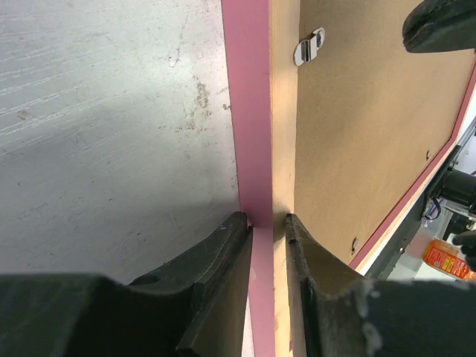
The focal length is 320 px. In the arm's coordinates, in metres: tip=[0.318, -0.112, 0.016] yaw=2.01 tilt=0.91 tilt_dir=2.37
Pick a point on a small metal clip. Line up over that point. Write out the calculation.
Small metal clip: at (307, 47)
Spot straight below the gripper: (265, 219)
Gap right in the image ≈ 0.020 m
Gap up in the image ≈ 0.073 m
Image right, in the arm's axes = (cos(yaw), sin(yaw)) = (cos(2.01), sin(2.01)) = (-0.425, 0.905)
Image up, in the arm's axes = (-sin(yaw), cos(yaw)) = (-0.905, -0.425)
Move = gap right × image right + gap up × image up = 0.020 × (-0.425, 0.905) + 0.073 × (-0.905, -0.425) = (-0.075, -0.013) m
New position = tip + move = (0.318, -0.112) + (-0.075, -0.013) = (0.243, -0.125) m
Distance to move = √((-0.075)² + (-0.013)²) = 0.076 m
Lined up to begin with (within 0.02 m)? 0.076 ≥ 0.02, so no
